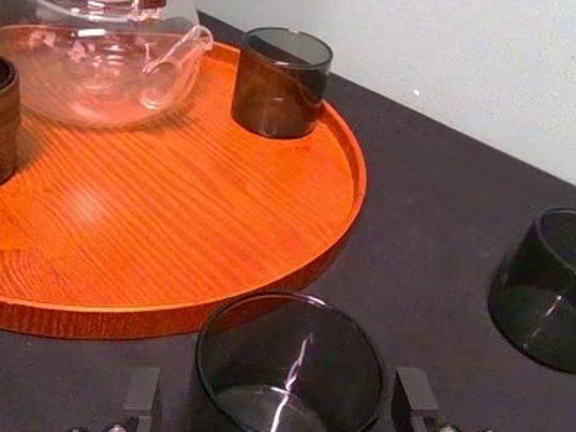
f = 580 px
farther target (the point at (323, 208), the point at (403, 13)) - the point at (403, 13)
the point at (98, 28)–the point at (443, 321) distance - 0.260m
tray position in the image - (125, 205)
